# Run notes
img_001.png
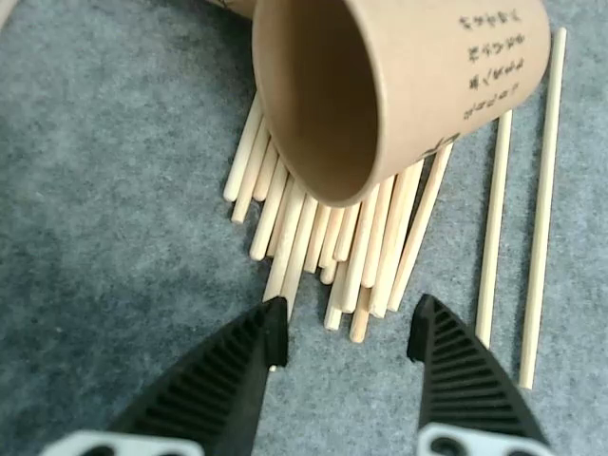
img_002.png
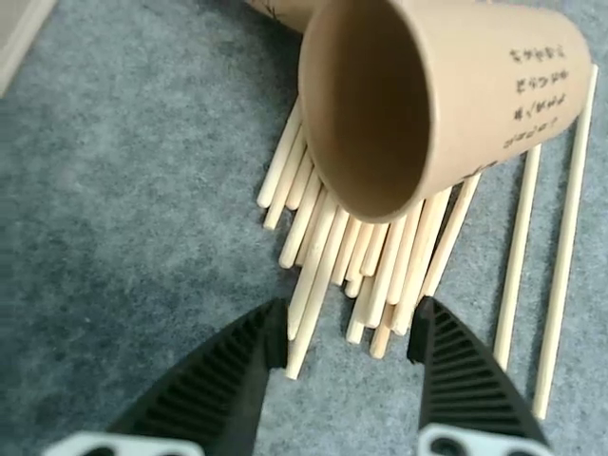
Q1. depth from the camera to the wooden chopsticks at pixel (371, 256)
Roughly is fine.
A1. 169 millimeters from the camera.

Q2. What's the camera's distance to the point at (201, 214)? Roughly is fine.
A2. Maybe 166 millimeters.

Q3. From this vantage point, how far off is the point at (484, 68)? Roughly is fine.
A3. Close to 123 millimeters.

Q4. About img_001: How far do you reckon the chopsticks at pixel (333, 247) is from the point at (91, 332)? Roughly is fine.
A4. My estimate is 89 millimeters.

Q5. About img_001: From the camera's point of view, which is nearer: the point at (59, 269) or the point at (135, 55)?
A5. the point at (59, 269)

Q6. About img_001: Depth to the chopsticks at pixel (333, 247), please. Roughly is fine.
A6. The depth is 166 millimeters.

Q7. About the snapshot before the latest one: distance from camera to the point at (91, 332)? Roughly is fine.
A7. The depth is 145 millimeters.

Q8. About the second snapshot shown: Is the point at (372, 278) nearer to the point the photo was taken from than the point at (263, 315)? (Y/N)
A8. N

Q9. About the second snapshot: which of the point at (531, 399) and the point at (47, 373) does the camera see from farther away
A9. Farther: the point at (531, 399)

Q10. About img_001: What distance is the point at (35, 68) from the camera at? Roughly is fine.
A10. The depth is 169 millimeters.

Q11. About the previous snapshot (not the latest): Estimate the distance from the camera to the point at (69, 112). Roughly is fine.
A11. The point at (69, 112) sits about 167 millimeters away.

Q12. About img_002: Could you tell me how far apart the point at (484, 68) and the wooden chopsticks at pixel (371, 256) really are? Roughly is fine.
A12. The distance is about 78 millimeters.

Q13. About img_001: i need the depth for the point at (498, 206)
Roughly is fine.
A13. I'd say 196 millimeters.

